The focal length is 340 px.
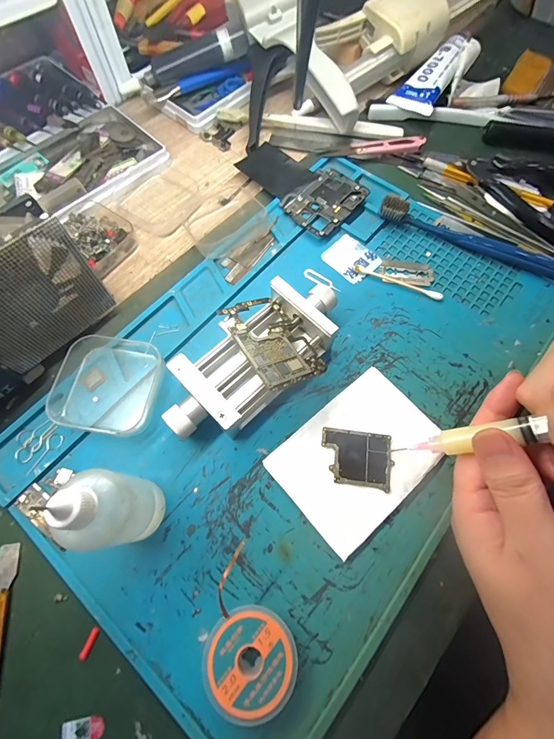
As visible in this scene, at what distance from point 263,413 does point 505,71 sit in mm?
477

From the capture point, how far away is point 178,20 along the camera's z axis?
14.53 inches

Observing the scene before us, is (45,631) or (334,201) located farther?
(334,201)

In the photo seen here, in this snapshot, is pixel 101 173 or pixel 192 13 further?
pixel 192 13

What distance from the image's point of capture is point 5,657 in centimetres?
17.5

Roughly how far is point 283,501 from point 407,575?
3.14 inches

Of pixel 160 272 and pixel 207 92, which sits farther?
pixel 207 92

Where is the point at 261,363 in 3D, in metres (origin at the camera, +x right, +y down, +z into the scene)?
(-0.009, -0.004, 0.197)

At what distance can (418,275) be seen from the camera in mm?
268

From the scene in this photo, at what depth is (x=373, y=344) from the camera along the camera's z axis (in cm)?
24.7

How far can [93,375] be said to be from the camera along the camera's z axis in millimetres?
232

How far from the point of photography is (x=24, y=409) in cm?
23.3

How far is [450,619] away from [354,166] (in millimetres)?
347

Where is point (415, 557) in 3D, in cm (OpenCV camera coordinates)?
(8.0, 10.8, 19.4)

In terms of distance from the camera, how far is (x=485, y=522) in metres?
0.167

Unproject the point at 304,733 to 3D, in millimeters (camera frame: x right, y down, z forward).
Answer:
(13, 178, 164)

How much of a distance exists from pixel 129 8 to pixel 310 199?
0.295m

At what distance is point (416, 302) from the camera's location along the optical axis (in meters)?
0.260

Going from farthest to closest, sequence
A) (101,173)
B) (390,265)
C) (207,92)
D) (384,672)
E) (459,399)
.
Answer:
(207,92)
(101,173)
(390,265)
(459,399)
(384,672)

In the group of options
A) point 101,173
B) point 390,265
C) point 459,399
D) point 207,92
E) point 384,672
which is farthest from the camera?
point 207,92

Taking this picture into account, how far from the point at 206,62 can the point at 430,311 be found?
0.330 m

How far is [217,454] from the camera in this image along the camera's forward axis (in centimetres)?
21.6

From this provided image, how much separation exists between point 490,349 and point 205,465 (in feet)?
0.707
